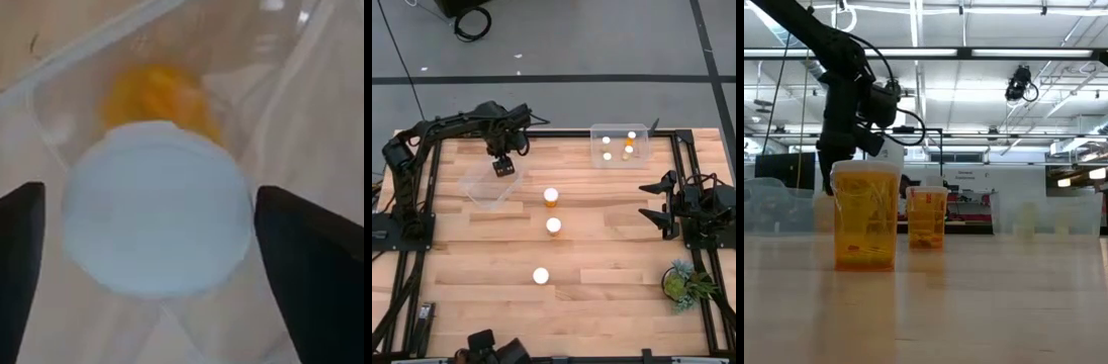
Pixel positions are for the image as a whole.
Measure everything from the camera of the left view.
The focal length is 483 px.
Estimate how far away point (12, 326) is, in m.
0.084
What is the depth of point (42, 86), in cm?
16.5
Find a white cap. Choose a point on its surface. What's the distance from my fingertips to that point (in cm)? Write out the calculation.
Where the fingertips would meet: pixel (161, 212), depth ~ 11.0 cm
White cap: pixel (156, 213), depth ~ 9.8 cm
Forward = object depth - fingertip depth = 9.8 - 11.0 = -1.2 cm
Right of the fingertips ~ -0.2 cm
Down from the fingertips ~ -0.2 cm
Straight-line distance = sqrt(forward**2 + right**2 + down**2) = sqrt((-1.2)**2 + (-0.2)**2 + (-0.2)**2) = 1.2 cm
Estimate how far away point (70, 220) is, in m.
0.103
